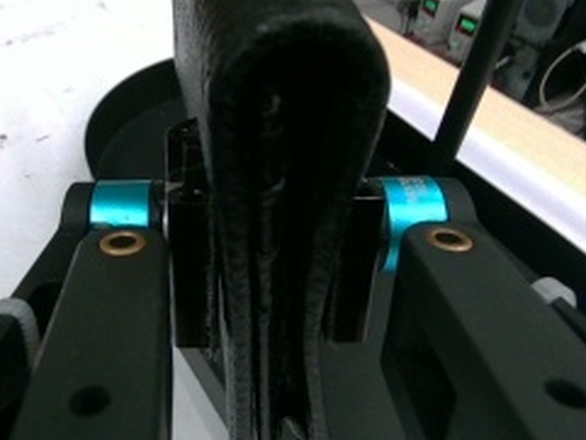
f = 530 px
Q: Which one is closer up, the surface at x=305, y=290 or the surface at x=453, y=122?
Options: the surface at x=305, y=290 | the surface at x=453, y=122
A: the surface at x=305, y=290
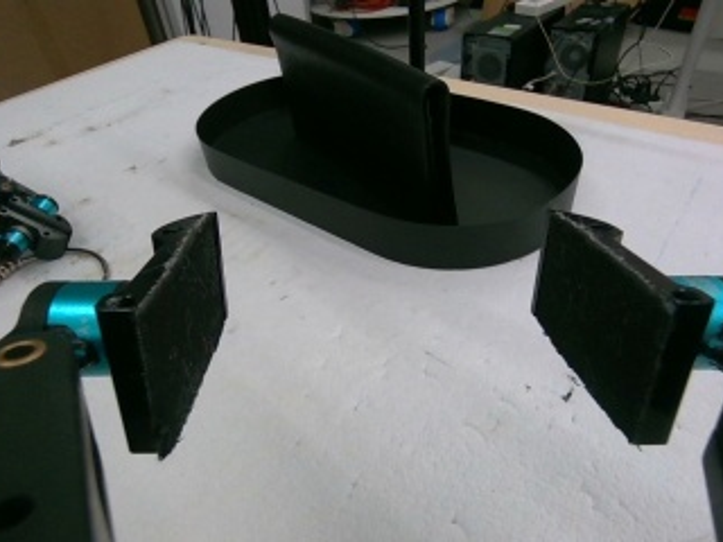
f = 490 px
Q: Which one is closer up, the surface at x=502, y=269 or the surface at x=464, y=407?
Options: the surface at x=464, y=407 | the surface at x=502, y=269
A: the surface at x=464, y=407
